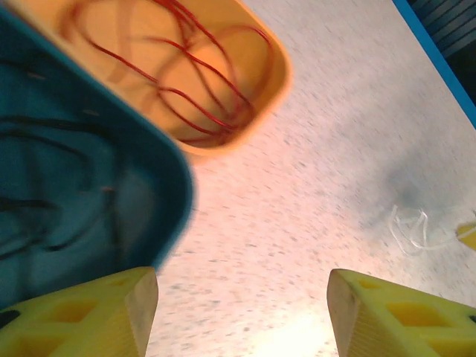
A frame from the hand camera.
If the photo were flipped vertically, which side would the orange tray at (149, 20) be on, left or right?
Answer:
left
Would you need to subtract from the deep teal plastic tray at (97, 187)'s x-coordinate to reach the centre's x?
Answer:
no
